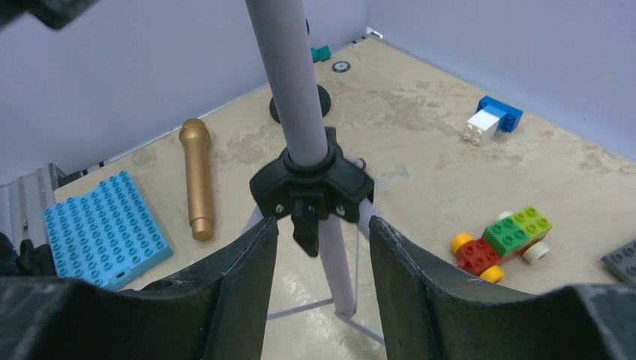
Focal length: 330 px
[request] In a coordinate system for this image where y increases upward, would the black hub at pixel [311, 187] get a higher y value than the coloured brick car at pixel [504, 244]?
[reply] yes
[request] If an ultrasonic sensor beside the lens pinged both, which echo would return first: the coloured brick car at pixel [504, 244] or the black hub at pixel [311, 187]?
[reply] the black hub
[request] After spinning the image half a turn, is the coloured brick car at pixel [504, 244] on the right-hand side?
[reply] no
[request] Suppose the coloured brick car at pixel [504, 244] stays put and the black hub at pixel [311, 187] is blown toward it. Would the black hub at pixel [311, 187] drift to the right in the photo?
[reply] yes
